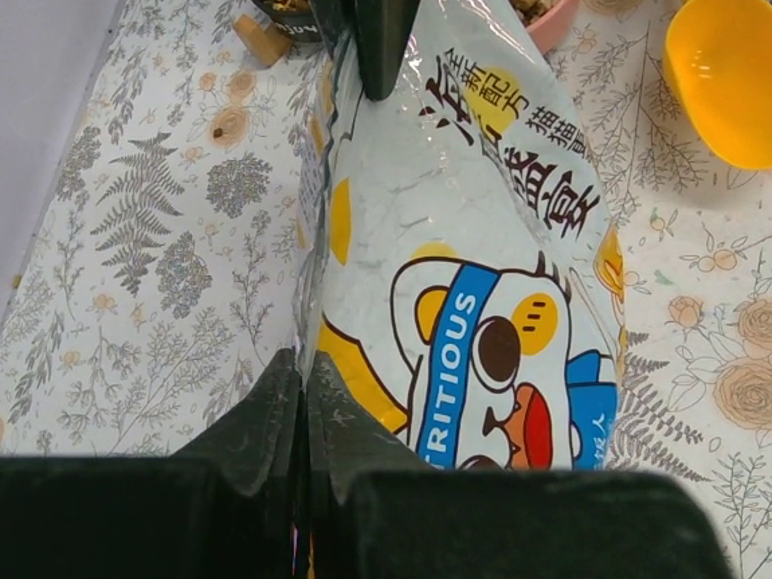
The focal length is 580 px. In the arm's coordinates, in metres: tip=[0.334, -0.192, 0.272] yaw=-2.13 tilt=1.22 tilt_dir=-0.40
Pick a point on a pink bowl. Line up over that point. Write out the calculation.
Pink bowl: pixel (548, 30)
Going straight down, the gripper lands at: (463, 433)
Error right in the picture ≈ 0.083 m
Error up in the picture ≈ 0.254 m
Picture right, in the arm's axes = (cos(yaw), sin(yaw)) = (cos(-2.13), sin(-2.13)) = (-0.531, -0.848)
Picture up, in the arm's axes = (-sin(yaw), cos(yaw)) = (0.848, -0.531)
Move = error right × picture right + error up × picture up = 0.083 × (-0.531, -0.848) + 0.254 × (0.848, -0.531) = (0.171, -0.205) m
Goal = tip + move = (0.334, -0.192) + (0.171, -0.205) = (0.505, -0.397) m
Distance to move = √(0.171² + (-0.205)²) = 0.267 m
Lined up to begin with (within 0.02 m)? 0.267 ≥ 0.02, so no
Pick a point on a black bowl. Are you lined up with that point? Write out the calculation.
Black bowl: pixel (294, 23)
Going straight down, the gripper lands at: (463, 433)
Error right in the picture ≈ -0.099 m
Error up in the picture ≈ 0.319 m
Picture right, in the arm's axes = (cos(yaw), sin(yaw)) = (cos(-2.13), sin(-2.13)) = (-0.531, -0.848)
Picture up, in the arm's axes = (-sin(yaw), cos(yaw)) = (0.848, -0.531)
Move = error right × picture right + error up × picture up = -0.099 × (-0.531, -0.848) + 0.319 × (0.848, -0.531) = (0.323, -0.085) m
Goal = tip + move = (0.334, -0.192) + (0.323, -0.085) = (0.657, -0.277) m
Distance to move = √(0.323² + (-0.085)²) = 0.334 m
Lined up (within 0.02 m)? 0.334 ≥ 0.02, so no
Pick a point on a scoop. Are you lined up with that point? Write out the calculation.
Scoop: pixel (733, 67)
Going straight down, the gripper lands at: (463, 433)
Error right in the picture ≈ 0.183 m
Error up in the picture ≈ 0.210 m
Picture right, in the arm's axes = (cos(yaw), sin(yaw)) = (cos(-2.13), sin(-2.13)) = (-0.531, -0.848)
Picture up, in the arm's axes = (-sin(yaw), cos(yaw)) = (0.848, -0.531)
Move = error right × picture right + error up × picture up = 0.183 × (-0.531, -0.848) + 0.210 × (0.848, -0.531) = (0.081, -0.267) m
Goal = tip + move = (0.334, -0.192) + (0.081, -0.267) = (0.415, -0.459) m
Distance to move = √(0.081² + (-0.267)²) = 0.279 m
Lined up (within 0.02 m)? 0.279 ≥ 0.02, so no
